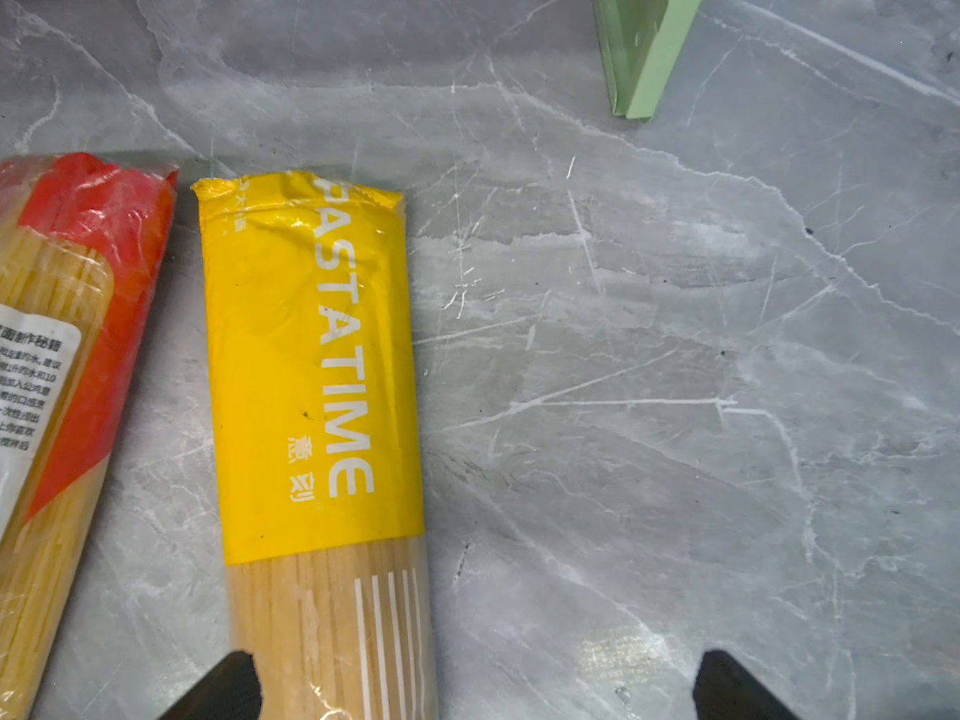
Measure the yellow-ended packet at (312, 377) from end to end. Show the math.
Real size ≈ 14.1 cm
Edge pixels: (297, 173), (326, 547)
Apparent size = √((326 - 297)² + (547 - 173)²) = 375 px
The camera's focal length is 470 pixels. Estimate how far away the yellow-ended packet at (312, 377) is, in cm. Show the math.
Depth = focal length × real size / apparent size = 470 × 14.1 / 375 = 17.7 cm
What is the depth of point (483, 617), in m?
0.190
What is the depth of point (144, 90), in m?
0.234
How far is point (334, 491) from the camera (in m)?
0.162
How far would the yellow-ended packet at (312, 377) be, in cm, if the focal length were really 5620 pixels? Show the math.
Depth = focal length × real size / apparent size = 5620 × 14.1 / 375 = 211.3 cm
